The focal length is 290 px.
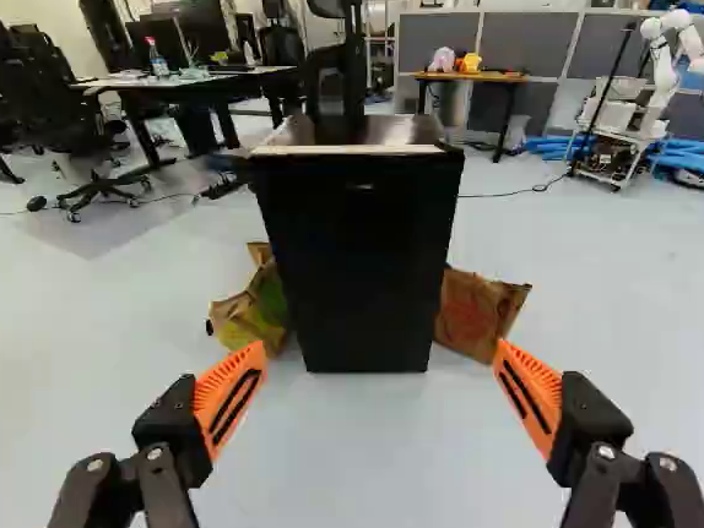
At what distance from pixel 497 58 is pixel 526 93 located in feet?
1.45

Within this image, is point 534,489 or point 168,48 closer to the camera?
point 534,489

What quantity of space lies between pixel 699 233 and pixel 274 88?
126.45 inches

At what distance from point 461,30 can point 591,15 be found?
1.07m

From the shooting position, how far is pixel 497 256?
1.61 m

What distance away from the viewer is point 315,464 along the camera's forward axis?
0.84 m

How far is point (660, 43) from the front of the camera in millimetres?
1757

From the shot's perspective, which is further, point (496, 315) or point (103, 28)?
point (103, 28)

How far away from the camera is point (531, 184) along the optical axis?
239.7 centimetres

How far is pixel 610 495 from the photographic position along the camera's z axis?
7.8 cm

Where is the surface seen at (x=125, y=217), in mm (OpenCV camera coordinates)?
(-1643, -331, 2301)

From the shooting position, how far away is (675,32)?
1.75m

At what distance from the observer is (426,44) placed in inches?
118.78

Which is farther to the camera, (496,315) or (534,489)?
(496,315)

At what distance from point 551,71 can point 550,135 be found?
573 millimetres

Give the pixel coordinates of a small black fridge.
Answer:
(359, 265)

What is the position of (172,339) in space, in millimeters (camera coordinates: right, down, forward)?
(-759, 328, 1290)

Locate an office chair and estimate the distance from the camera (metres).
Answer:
(337, 52), 1.027 metres

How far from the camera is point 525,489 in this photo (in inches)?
29.21
